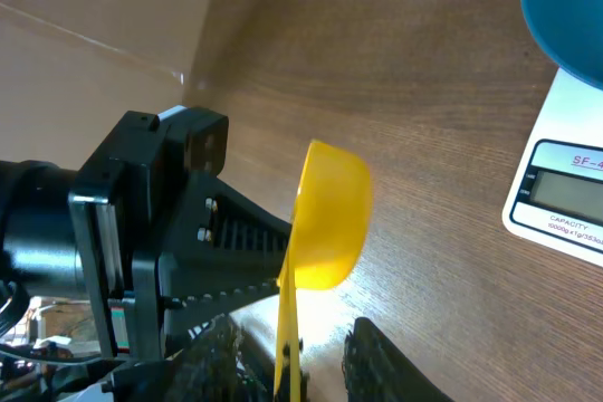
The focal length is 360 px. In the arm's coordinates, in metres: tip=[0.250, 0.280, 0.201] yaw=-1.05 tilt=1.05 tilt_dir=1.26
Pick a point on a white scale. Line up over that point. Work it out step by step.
White scale: at (580, 208)
Going straight down, the gripper lands at: (553, 313)
Offset right in the image ≈ 0.028 m
Offset up in the image ≈ 0.060 m
Image right, in the arm's axes = (cos(yaw), sin(yaw)) = (cos(-1.05), sin(-1.05)) = (0.498, -0.867)
Image up, in the arm's axes = (-sin(yaw), cos(yaw)) = (0.867, 0.498)
Move = offset right * image right + offset up * image up = 0.028 * (0.498, -0.867) + 0.060 * (0.867, 0.498) = (0.066, 0.006) m
Goal = tip + move = (0.250, 0.280) + (0.066, 0.006) = (0.316, 0.286) m
Length of the move = sqrt(0.066^2 + 0.006^2) = 0.066 m
Already lined up (within 0.02 m)? 0.066 >= 0.02, so no
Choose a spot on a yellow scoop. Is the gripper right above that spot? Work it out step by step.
Yellow scoop: at (334, 199)
Going straight down, the gripper lands at: (553, 313)
Offset right in the image ≈ -0.015 m
Offset up in the image ≈ 0.046 m
Image right, in the arm's axes = (cos(yaw), sin(yaw)) = (cos(-1.05), sin(-1.05)) = (0.498, -0.867)
Image up, in the arm's axes = (-sin(yaw), cos(yaw)) = (0.867, 0.498)
Move = offset right * image right + offset up * image up = -0.015 * (0.498, -0.867) + 0.046 * (0.867, 0.498) = (0.032, 0.036) m
Goal = tip + move = (0.250, 0.280) + (0.032, 0.036) = (0.282, 0.316) m
Length of the move = sqrt(0.032^2 + 0.036^2) = 0.048 m
Lined up (within 0.02 m)? 0.048 >= 0.02, so no
